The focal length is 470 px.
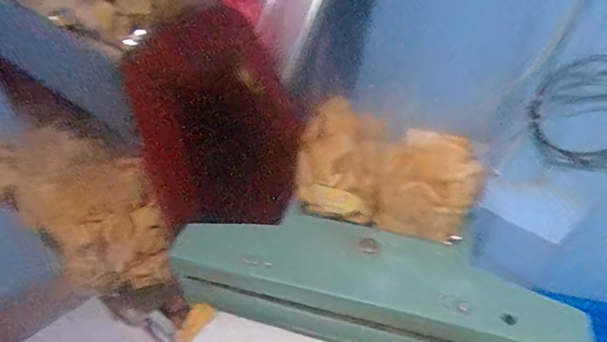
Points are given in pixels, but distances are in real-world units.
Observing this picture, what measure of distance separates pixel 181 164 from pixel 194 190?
6.8cm

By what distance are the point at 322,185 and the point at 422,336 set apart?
19.8 centimetres

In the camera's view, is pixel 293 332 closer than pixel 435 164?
No

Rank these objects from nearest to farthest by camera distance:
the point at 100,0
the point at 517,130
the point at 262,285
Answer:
the point at 100,0 → the point at 262,285 → the point at 517,130

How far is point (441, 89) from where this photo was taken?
97.6 cm

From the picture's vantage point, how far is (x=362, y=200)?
54.3 centimetres

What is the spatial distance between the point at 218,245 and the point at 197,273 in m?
0.042

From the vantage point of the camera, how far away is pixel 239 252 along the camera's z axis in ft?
1.809

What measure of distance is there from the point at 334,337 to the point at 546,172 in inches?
23.57

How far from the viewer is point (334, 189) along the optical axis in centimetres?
53.7

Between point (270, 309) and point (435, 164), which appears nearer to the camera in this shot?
point (435, 164)

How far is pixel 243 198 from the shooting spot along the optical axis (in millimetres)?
1019

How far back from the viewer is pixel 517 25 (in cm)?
86.2

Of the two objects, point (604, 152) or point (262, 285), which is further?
point (604, 152)

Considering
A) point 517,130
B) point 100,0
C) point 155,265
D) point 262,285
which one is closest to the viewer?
point 100,0

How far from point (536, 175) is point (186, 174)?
69.6 centimetres

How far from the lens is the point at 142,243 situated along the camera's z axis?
72.1 cm

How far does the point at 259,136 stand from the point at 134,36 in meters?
0.432

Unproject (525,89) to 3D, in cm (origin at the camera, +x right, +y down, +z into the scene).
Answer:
(37.0, -13.6, 79.3)

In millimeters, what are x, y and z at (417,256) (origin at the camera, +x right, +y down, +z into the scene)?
(129, 98, 532)

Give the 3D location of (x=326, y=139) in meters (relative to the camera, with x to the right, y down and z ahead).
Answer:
(0.026, -0.036, 0.531)

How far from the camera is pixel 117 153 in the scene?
874 millimetres

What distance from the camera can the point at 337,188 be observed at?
536mm
